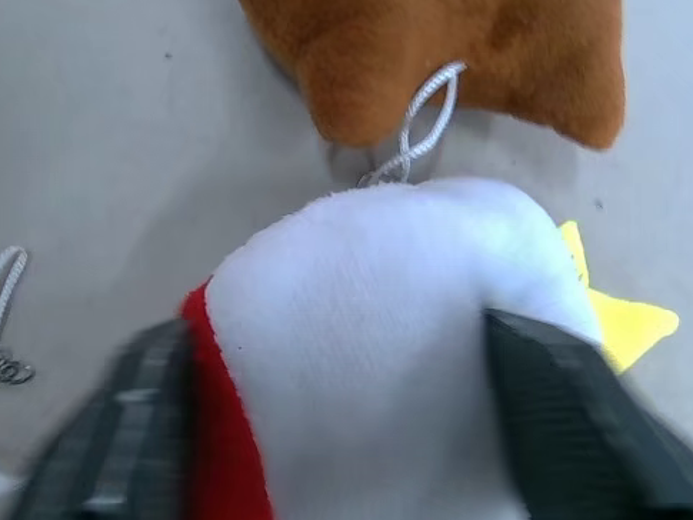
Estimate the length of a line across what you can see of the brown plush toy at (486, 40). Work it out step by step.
Actual size ≈ 8.3 cm
Opposite edges: (262, 40), (620, 40)
Size in pixels = 620 - 262 = 358 px
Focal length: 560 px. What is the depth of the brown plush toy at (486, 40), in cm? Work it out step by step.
Depth = focal length * actual size / size in pixels = 560 * 8.3 / 358 = 13.0 cm
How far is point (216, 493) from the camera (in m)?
0.084
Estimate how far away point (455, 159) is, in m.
0.146
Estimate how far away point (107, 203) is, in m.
0.121
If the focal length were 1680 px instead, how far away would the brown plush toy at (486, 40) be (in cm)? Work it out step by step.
Depth = focal length * actual size / size in pixels = 1680 * 8.3 / 358 = 38.9 cm
